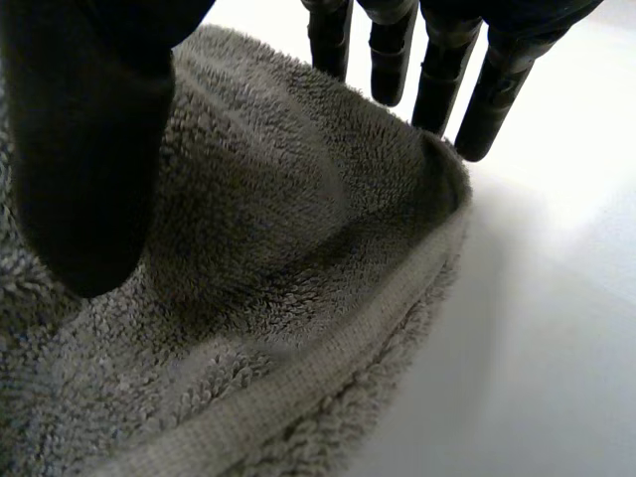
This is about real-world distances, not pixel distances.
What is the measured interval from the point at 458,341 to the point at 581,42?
1.244ft

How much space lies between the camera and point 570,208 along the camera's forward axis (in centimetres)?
26.0

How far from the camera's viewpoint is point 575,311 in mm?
215

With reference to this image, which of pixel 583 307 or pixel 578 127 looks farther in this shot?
pixel 578 127

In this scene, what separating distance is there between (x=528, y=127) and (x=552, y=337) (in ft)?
0.60

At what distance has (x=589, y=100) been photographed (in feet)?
1.09

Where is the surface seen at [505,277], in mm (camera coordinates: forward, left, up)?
(230, -113, -25)

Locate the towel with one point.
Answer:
[278, 248]

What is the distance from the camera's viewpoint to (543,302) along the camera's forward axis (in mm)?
219

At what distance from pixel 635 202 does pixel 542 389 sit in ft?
0.52

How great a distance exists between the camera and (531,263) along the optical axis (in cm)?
23.5

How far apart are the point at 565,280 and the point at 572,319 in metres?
0.03

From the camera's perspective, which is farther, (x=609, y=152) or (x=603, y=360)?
(x=609, y=152)

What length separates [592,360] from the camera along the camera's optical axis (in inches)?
7.79

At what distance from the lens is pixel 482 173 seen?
0.28m

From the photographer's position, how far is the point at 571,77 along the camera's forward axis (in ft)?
1.18

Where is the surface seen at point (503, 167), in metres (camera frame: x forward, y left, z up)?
(0.286, -0.139, 0.050)
